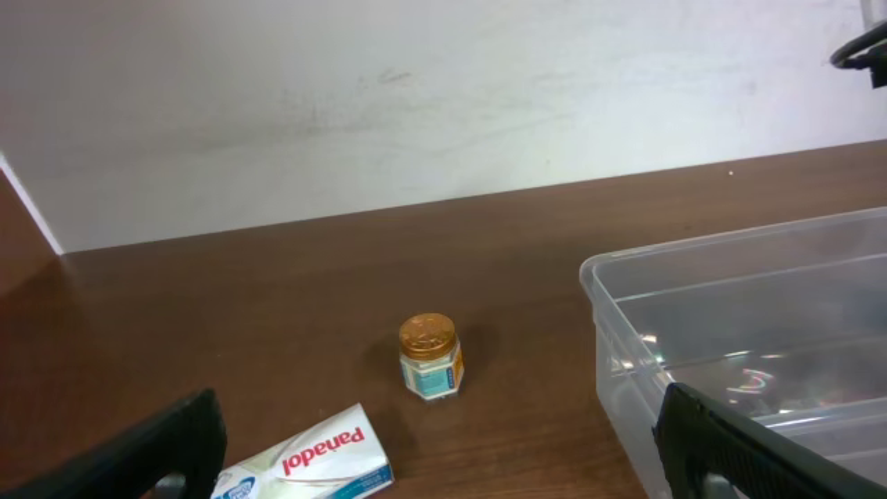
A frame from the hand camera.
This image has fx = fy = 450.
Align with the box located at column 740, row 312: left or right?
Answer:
Right
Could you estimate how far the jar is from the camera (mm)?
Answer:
About 307 millimeters
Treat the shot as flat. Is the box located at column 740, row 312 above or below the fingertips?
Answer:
Above
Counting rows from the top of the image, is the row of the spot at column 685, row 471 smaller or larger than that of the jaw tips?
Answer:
Larger
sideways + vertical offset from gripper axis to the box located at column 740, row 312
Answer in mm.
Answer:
Right 197 millimeters, down 94 millimeters
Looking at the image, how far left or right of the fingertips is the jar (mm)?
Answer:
Left 7 millimeters
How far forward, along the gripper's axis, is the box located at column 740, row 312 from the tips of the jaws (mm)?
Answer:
About 177 millimeters
